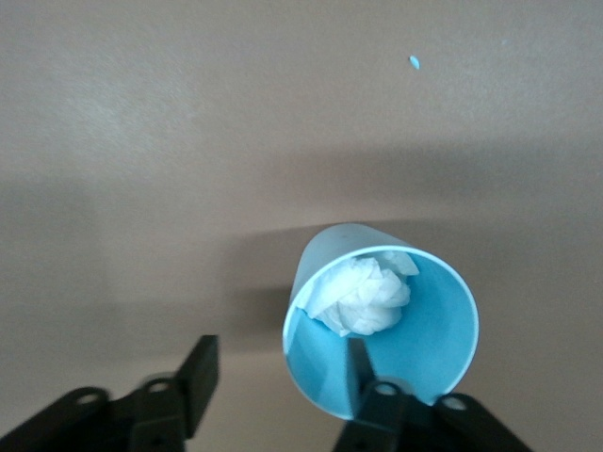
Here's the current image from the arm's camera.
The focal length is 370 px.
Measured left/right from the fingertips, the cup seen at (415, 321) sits 7 cm right.
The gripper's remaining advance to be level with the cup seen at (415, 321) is 2 cm.
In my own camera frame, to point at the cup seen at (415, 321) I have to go up.
